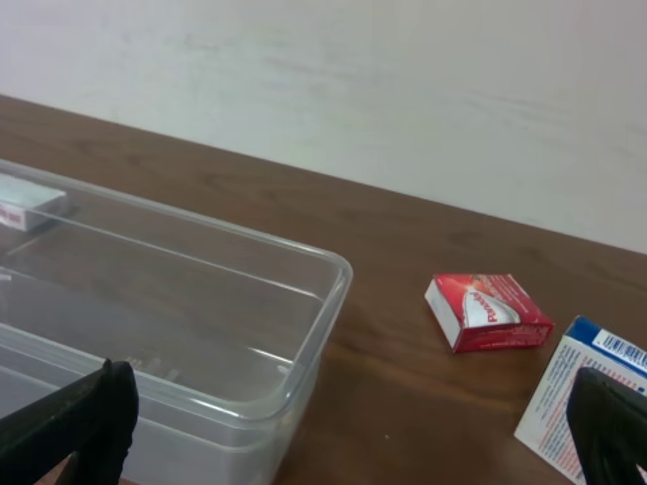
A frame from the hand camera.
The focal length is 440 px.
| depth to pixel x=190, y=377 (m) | 0.304 |
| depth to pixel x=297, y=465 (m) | 0.259 |
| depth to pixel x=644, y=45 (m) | 0.442 |
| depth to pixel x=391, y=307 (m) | 0.395 |
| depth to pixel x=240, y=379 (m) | 0.309 |
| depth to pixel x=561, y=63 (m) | 0.476 |
